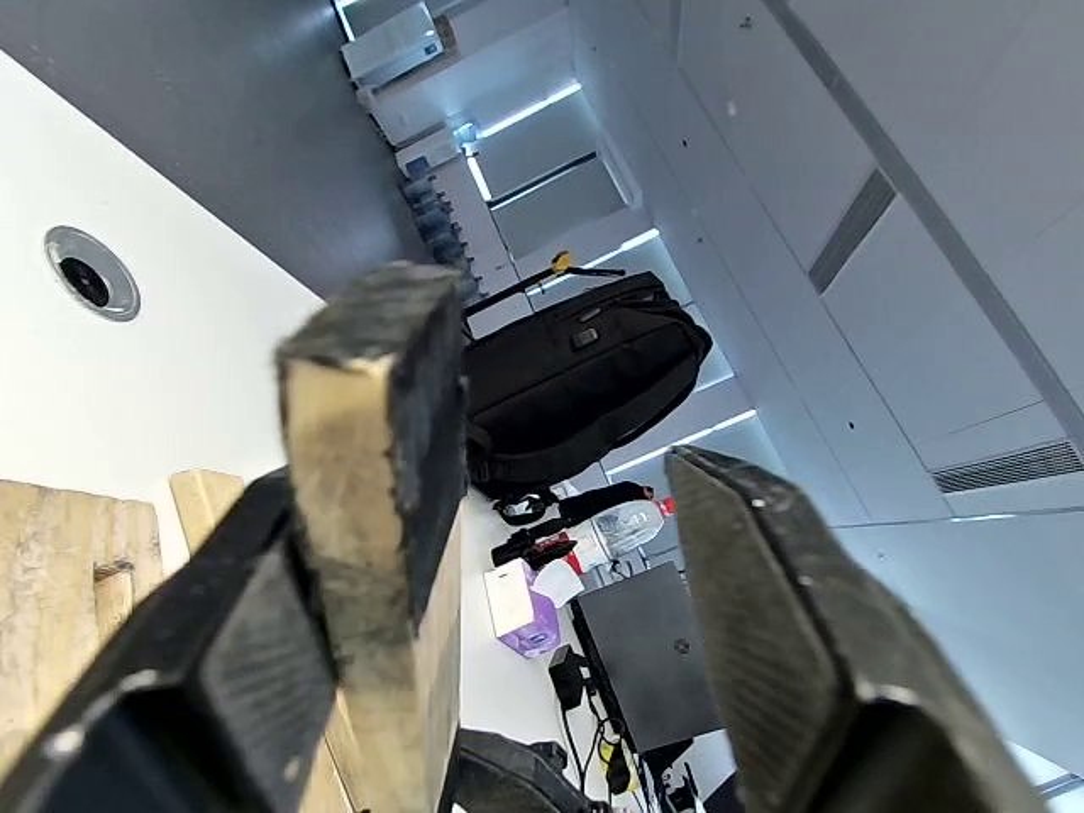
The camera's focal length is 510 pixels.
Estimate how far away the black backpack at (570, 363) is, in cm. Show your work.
Actual size ≈ 25.2 cm
Endpoints: (546, 308), (609, 451)
Size in the image = √((609 − 546)² + (451 − 308)²) = 156 px
Distance from the camera = focal length × actual size / size in the image = 510 × 25.2 / 156 = 82.4 cm
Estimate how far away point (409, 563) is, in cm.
6.4
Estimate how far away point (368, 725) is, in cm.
7.8
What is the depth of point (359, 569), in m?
0.063
